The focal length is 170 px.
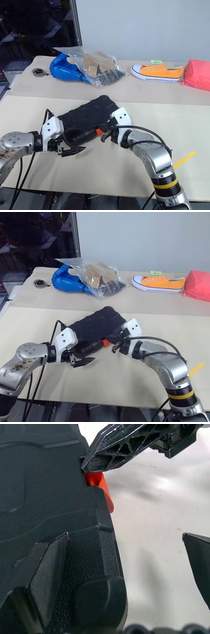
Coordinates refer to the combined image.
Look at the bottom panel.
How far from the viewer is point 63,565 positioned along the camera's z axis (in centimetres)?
9.0

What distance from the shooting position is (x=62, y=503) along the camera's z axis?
0.359 feet

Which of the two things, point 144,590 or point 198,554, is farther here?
point 144,590

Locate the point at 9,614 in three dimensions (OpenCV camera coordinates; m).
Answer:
(-0.030, 0.027, 0.055)

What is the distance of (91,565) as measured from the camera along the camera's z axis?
0.090 metres

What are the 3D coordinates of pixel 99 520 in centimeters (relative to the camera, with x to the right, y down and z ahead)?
(-0.3, -0.5, 10.2)

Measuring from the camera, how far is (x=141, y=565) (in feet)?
0.487

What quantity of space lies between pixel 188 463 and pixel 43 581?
8.80 inches

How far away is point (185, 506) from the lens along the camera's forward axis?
178mm

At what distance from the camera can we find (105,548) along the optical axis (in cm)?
9.7

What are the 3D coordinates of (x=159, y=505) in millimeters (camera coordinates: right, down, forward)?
(58, -25, 180)

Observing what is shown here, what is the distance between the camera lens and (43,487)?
117 mm

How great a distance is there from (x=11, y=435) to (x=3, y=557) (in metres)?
0.113

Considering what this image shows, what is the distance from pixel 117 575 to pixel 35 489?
0.254 feet

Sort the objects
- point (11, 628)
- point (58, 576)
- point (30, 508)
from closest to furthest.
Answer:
point (11, 628)
point (58, 576)
point (30, 508)

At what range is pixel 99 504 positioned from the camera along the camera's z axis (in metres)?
0.110

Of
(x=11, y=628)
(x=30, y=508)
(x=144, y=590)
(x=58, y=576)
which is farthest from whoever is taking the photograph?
(x=144, y=590)

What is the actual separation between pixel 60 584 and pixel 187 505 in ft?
0.500

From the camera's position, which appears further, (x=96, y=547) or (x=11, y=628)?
(x=96, y=547)

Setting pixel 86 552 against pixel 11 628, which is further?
pixel 86 552

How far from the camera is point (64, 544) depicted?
9.1 cm

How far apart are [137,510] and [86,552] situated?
10.2cm

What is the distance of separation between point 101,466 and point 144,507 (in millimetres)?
74
